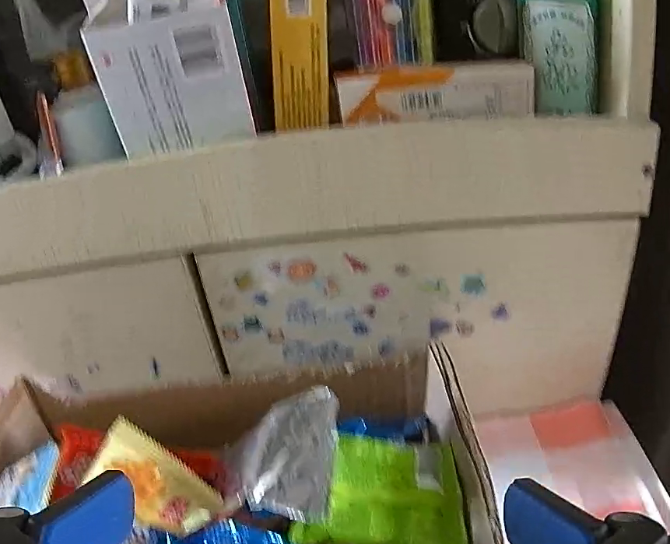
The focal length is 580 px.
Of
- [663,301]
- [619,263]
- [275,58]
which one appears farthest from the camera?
[663,301]

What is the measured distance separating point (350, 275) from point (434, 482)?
0.406 ft

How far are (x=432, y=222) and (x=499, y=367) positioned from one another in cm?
11.8

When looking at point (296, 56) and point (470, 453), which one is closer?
point (470, 453)

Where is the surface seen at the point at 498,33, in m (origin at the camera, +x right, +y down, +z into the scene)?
(0.101, -0.150, 0.330)

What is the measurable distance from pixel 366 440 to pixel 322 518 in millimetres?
66

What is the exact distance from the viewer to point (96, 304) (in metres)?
0.337

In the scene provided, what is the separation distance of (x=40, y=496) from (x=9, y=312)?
0.500 ft

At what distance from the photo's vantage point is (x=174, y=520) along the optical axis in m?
0.246

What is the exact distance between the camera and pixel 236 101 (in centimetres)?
28.4

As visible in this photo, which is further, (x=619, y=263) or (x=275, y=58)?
(x=619, y=263)

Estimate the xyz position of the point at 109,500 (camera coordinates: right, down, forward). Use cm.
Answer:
(-4.7, 4.6, 10.7)

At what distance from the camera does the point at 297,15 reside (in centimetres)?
28.0

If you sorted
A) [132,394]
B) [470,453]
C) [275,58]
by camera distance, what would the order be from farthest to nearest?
[132,394] > [275,58] > [470,453]

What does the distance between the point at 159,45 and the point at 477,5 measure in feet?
0.630

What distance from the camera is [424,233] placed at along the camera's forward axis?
1.037 feet

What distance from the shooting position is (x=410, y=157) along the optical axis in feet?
0.963

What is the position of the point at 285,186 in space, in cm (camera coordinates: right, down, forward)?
(-2.6, -4.5, 30.1)

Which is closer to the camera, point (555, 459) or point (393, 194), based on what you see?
point (393, 194)

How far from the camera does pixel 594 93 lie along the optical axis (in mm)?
309

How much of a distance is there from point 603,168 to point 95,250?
291mm

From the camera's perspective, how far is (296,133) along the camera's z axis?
293 mm

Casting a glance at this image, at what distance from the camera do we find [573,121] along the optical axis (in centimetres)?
28.6
